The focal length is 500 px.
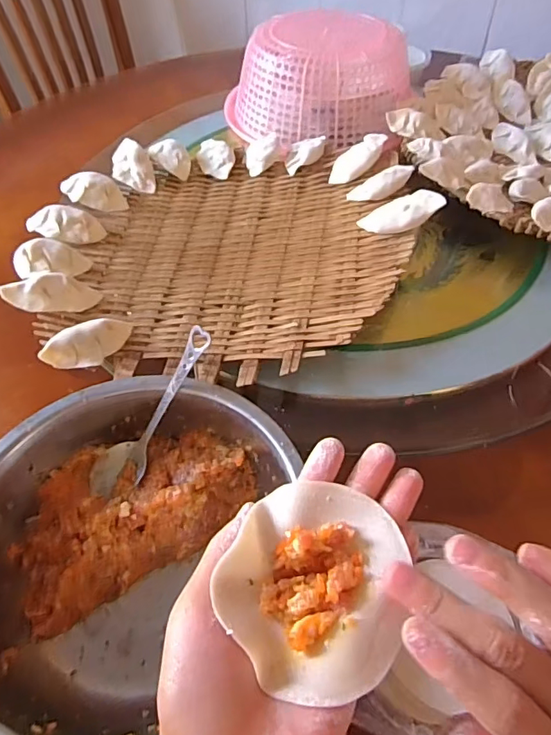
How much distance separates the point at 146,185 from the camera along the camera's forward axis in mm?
587

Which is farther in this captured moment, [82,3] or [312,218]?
[82,3]

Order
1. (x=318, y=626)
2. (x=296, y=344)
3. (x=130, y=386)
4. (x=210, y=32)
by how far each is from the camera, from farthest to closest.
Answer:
(x=210, y=32), (x=296, y=344), (x=130, y=386), (x=318, y=626)

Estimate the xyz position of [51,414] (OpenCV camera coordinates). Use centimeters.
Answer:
(-16.4, 3.5, 36.5)

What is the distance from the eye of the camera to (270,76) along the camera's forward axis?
0.635 m

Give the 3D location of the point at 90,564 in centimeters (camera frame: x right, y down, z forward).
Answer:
(-13.1, 13.9, 35.3)

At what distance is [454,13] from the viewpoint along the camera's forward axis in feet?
3.899

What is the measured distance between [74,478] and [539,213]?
0.493m

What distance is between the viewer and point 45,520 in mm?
377

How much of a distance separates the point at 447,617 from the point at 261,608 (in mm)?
73

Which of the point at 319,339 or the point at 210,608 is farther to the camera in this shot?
the point at 319,339

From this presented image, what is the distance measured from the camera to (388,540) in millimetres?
213

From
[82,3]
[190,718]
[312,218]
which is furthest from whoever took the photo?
[82,3]

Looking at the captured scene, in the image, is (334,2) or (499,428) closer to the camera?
(499,428)

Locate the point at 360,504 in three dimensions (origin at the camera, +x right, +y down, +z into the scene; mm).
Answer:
(38, 61, 221)

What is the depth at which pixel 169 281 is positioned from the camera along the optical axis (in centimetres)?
50.0

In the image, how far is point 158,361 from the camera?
0.424m

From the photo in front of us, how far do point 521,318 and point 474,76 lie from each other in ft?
1.387

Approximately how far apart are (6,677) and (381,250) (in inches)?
17.57

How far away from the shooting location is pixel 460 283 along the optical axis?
0.510m

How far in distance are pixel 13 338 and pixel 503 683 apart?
52.0cm

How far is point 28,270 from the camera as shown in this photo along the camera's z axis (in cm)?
48.3

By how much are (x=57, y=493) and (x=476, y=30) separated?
1377 millimetres
